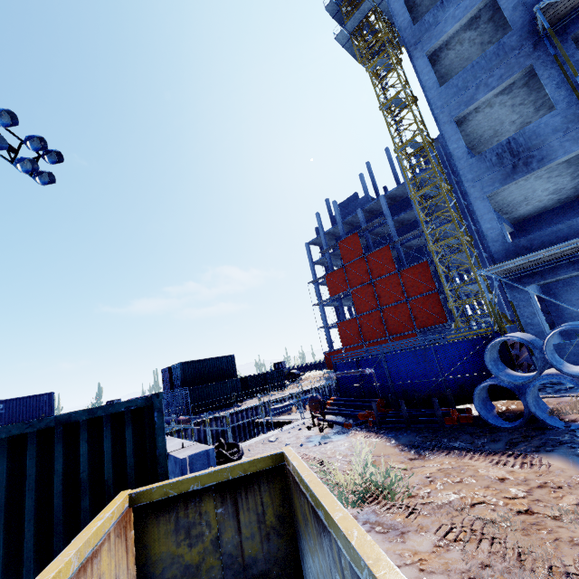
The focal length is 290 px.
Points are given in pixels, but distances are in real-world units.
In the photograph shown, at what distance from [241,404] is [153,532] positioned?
2689 centimetres

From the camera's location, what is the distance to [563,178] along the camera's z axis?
13.0m

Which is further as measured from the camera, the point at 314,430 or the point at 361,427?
the point at 314,430

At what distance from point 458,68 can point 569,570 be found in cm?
2065

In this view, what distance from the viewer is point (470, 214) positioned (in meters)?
40.8

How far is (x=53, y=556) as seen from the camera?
3279 millimetres

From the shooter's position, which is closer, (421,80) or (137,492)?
(137,492)

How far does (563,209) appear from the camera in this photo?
16141 millimetres

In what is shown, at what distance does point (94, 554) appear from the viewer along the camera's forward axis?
221 centimetres

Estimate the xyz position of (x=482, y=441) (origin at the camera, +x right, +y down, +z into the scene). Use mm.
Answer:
(4848, 3803, 7266)

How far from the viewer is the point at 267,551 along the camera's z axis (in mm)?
3166

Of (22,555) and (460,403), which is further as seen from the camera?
(460,403)

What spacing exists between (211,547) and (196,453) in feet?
6.74

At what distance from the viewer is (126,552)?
276cm

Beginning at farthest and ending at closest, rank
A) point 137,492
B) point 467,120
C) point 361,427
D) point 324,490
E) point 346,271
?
point 346,271 → point 467,120 → point 361,427 → point 137,492 → point 324,490

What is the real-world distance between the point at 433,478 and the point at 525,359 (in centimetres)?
971

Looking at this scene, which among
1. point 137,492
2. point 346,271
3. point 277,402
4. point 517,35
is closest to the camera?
point 137,492

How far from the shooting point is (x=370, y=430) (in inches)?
389

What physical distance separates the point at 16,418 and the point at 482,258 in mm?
54531

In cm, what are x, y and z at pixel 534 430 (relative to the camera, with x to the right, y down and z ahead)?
(590, 339, 698)

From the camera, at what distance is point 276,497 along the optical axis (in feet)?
10.9

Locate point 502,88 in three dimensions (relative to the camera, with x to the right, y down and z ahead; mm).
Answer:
(8768, -8284, 11914)

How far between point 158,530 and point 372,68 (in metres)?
37.9
